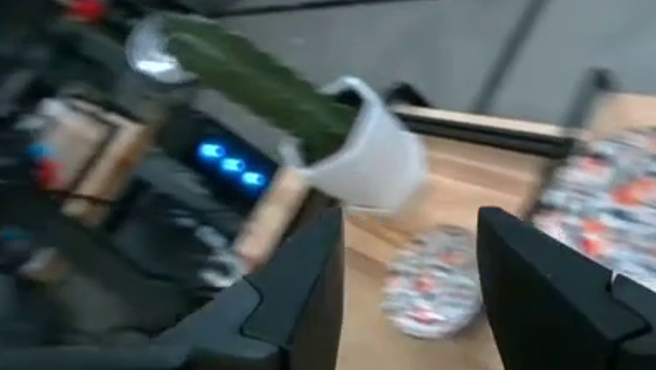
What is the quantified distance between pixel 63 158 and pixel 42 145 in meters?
0.304

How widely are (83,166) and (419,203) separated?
1.333 metres

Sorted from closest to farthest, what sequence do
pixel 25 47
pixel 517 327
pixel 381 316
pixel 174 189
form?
pixel 517 327
pixel 381 316
pixel 174 189
pixel 25 47

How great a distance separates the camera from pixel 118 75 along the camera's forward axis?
431.0cm

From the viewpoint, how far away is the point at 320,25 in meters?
3.128

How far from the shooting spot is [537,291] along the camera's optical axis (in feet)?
0.254

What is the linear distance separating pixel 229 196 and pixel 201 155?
0.248m

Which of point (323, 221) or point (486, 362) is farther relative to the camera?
point (486, 362)

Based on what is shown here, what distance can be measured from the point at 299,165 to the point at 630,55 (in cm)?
144.7

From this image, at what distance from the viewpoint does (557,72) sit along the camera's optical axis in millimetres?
1785

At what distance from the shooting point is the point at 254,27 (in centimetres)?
379.2

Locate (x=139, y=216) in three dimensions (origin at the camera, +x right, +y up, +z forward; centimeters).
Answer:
(-91.1, -14.8, 273.2)

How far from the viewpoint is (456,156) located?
687 millimetres

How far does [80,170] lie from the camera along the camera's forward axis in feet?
5.605

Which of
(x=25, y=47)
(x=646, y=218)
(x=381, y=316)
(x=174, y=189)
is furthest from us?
(x=25, y=47)

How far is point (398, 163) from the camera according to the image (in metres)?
0.668

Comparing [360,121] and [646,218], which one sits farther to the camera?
[360,121]

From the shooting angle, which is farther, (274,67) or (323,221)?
(274,67)

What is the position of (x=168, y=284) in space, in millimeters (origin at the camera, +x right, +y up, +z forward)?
(-200, -124, 712)

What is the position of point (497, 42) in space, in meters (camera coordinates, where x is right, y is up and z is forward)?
(0.677, 0.567, 2.063)

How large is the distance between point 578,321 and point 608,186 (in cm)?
33.4

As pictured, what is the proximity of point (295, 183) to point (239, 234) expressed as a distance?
126.0 centimetres

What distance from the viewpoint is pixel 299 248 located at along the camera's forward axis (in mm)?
86
